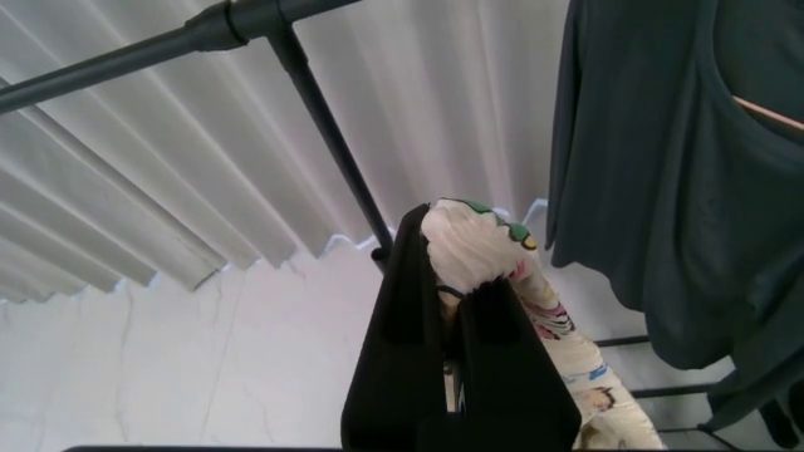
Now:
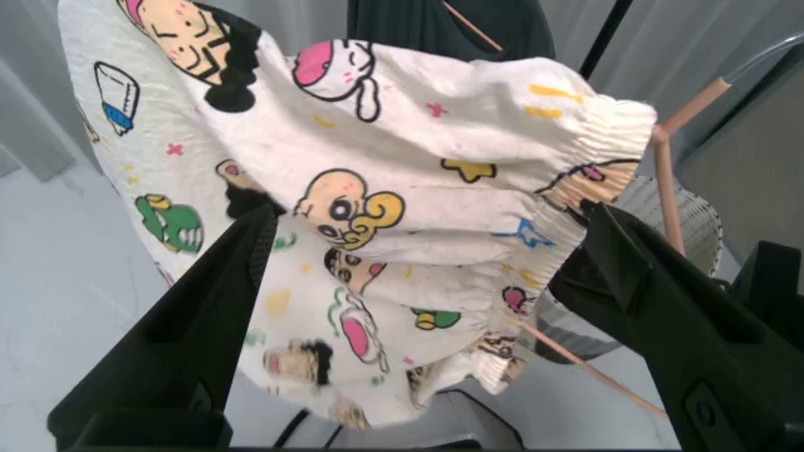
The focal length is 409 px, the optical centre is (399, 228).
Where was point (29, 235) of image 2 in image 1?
[270, 317]
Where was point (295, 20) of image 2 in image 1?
[484, 99]
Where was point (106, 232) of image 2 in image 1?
[325, 313]
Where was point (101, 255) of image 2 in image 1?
[324, 335]
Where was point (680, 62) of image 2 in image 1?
out of view
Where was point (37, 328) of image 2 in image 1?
[283, 404]
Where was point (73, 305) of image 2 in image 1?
[307, 384]
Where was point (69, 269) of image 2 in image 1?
[301, 349]
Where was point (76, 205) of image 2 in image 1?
[300, 288]
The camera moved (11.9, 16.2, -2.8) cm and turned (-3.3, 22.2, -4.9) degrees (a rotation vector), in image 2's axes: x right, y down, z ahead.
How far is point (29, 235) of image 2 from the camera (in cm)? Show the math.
Same point in image 1: (270, 317)
Lens distortion: small
With the camera's turn undone = (270, 317) rotated by (3.3, -22.2, 4.9) degrees = (54, 289)
Parallax in y = 289 − 235 = 54 px
Pixels from centre = 289 − 228 = 61 px
Depth = (focal length × move down − pixels from centre × move ahead) / parallax = (409 × 16.2 − 61 × (-2.8)) / 54 = (6625.8 − (-170.8)) / 54 = 6796.6 / 54 = 125.9 cm
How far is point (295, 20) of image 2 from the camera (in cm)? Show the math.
Same point in image 1: (484, 99)
Lens distortion: small
With the camera's turn undone = (484, 99) rotated by (3.3, -22.2, 4.9) degrees = (336, 75)
Parallax in y = 75 − 20 = 55 px
Pixels from centre = 75 − 228 = -153 px
Depth = (focal length × move down − pixels from centre × move ahead) / parallax = (409 × 16.2 − (-153) × (-2.8)) / 55 = (6625.8 − 428.4) / 55 = 6197.4 / 55 = 112.7 cm
